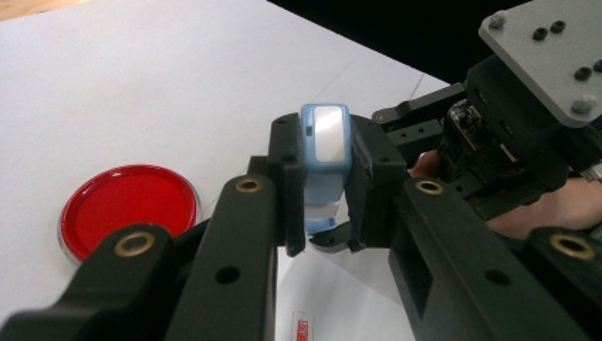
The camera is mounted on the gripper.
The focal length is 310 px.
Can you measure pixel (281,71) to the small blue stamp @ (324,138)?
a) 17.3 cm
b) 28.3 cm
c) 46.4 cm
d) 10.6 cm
b
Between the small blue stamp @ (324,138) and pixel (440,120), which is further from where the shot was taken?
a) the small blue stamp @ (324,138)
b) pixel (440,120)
b
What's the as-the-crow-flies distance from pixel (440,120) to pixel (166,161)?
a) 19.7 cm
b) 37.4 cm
a
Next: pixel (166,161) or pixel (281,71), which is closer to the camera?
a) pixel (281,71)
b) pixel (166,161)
b
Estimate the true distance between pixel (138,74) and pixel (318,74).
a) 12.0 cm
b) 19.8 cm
b
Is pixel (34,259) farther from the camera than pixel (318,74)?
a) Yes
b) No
b
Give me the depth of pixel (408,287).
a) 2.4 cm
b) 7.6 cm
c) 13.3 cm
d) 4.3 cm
b
